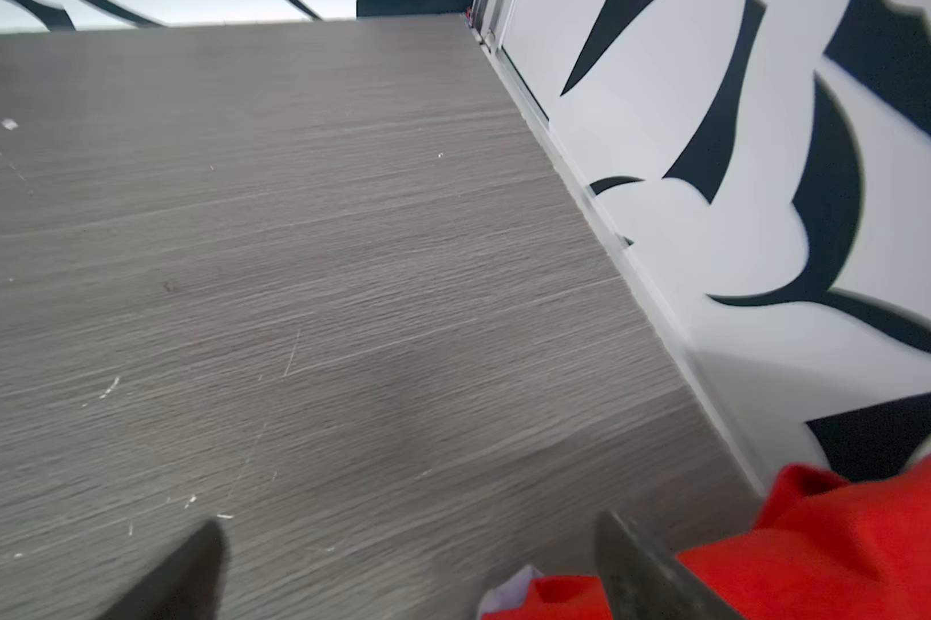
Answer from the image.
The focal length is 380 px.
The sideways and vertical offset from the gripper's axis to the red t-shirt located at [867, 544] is 14.3 cm to the right and 2.8 cm down.
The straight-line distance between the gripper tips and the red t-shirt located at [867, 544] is 14.6 cm.
